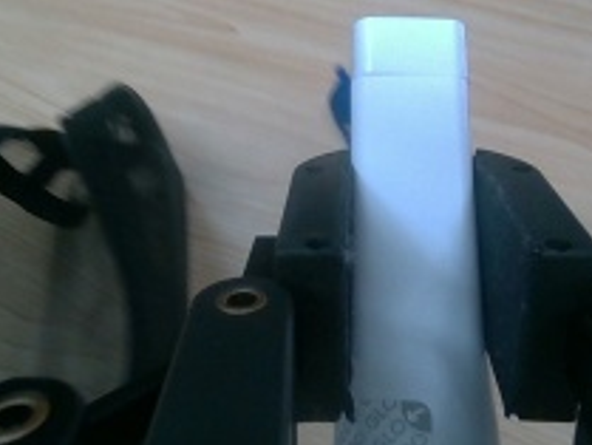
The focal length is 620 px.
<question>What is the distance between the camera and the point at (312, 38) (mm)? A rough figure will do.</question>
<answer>Depth: 283 mm.</answer>
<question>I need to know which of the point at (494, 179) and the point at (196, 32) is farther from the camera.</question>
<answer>Probably the point at (196, 32).</answer>
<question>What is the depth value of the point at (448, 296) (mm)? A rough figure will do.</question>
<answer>89 mm from the camera.</answer>
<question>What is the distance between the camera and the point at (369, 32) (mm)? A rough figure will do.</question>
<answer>It's 106 mm away.</answer>
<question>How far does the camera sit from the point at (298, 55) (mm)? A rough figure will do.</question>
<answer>Somewhere near 280 mm.</answer>
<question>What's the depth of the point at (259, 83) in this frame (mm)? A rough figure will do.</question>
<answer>Depth: 276 mm.</answer>
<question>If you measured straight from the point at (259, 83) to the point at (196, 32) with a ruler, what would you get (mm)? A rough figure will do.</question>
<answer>Around 48 mm.</answer>
